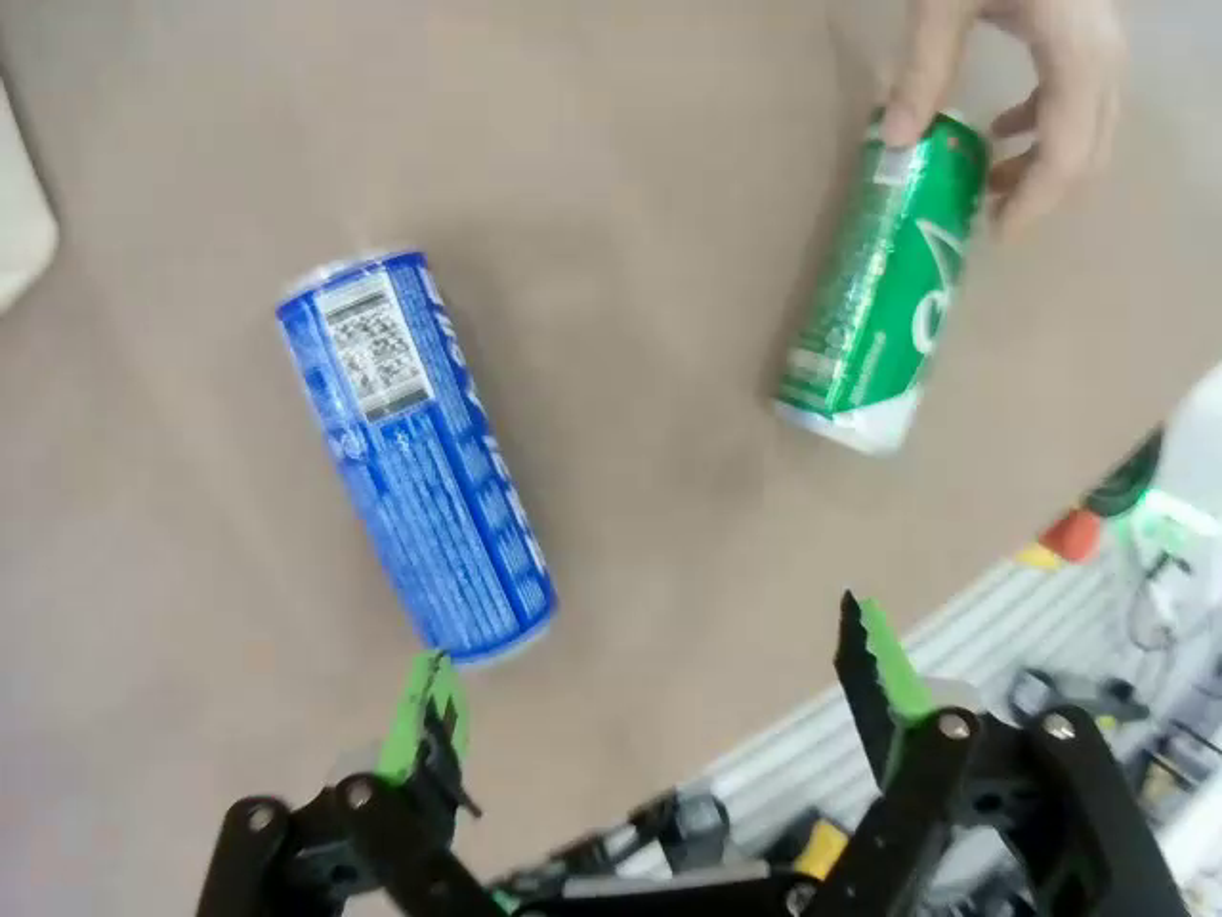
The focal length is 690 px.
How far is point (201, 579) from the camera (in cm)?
24.3
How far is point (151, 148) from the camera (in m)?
0.203
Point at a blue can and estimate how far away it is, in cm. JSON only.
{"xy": [371, 335], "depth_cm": 19.0}
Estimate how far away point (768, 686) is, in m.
0.304
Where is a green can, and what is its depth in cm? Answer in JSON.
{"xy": [860, 354], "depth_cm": 22.4}
